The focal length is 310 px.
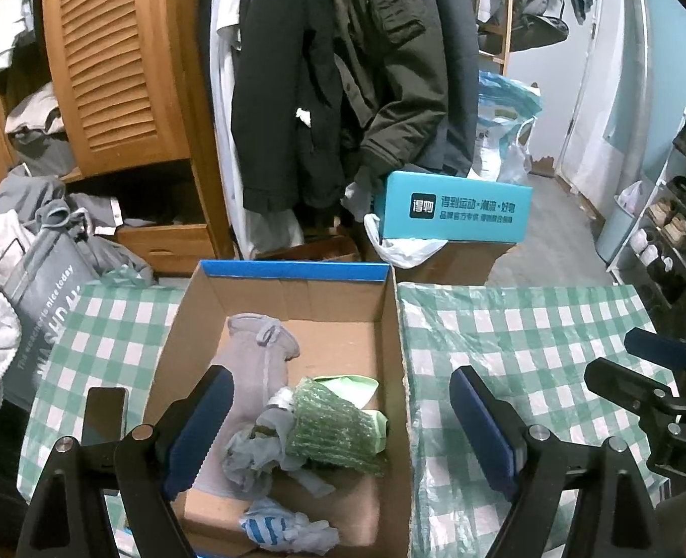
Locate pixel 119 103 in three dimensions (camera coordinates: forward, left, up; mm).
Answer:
(482, 512, 405)

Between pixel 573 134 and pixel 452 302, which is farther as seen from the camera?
pixel 573 134

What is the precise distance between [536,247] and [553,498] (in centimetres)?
133.4

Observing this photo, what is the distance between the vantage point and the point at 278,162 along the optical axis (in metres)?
0.55

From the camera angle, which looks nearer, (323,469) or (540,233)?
(323,469)

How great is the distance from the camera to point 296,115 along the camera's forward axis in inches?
20.61

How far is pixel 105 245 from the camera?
0.73m

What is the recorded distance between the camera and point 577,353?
15.12 inches

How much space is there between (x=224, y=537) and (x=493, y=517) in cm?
28.9

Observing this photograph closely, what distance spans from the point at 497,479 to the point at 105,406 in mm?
453

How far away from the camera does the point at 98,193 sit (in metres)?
0.73

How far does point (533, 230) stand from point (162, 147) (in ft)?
4.66

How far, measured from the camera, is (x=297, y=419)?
0.783ft

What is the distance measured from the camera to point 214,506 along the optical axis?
0.24 metres

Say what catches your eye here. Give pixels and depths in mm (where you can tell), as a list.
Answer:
- long grey sock (251, 372): 301 mm
- teal box (453, 209): 576 mm
- shoe rack (684, 206)
- green-checked tablecloth (518, 342): 398 mm
- crumpled grey sock (251, 453): 199 mm
- grey laundry bag (40, 307)

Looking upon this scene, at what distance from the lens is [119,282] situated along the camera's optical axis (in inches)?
19.51

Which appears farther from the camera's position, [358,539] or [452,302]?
[452,302]

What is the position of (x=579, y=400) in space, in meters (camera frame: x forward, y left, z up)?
(0.332, -0.353, -0.179)
